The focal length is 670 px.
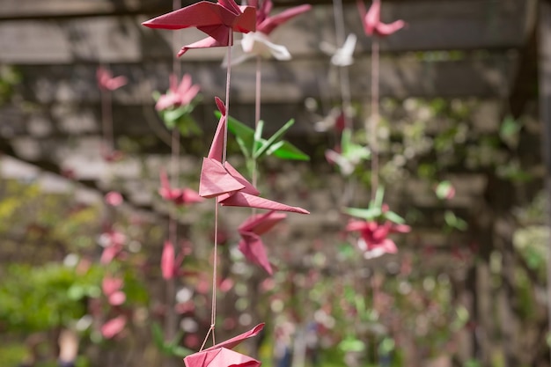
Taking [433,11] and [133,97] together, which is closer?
[433,11]

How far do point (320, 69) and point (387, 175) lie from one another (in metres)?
1.67

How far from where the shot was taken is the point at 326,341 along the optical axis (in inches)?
480

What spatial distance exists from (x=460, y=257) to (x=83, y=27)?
2.03 meters

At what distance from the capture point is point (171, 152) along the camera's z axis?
14.6 ft

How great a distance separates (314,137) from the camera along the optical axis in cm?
407

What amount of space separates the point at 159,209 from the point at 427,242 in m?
4.00

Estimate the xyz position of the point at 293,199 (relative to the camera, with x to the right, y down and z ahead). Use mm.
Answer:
(159, 139, 5895)

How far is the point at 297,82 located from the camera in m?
3.16

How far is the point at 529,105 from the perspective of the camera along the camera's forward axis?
3.39m

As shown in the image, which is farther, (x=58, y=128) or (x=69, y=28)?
(x=58, y=128)

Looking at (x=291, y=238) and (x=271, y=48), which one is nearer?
(x=271, y=48)

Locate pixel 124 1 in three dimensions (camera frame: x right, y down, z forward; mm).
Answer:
(-442, -533, 1961)

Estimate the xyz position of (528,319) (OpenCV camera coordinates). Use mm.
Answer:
(2301, 1232, 6090)

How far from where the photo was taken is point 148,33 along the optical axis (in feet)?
8.59

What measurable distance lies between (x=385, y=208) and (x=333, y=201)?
4.72m

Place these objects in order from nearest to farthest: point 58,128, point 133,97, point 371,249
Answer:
point 371,249, point 133,97, point 58,128

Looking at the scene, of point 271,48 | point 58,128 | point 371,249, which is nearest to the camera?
point 271,48

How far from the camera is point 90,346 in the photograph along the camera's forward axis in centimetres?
508

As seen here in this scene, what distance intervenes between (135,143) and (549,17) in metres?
3.29

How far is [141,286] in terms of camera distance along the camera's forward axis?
497 cm

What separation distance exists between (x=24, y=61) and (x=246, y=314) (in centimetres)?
467

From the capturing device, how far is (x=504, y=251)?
4.37 m
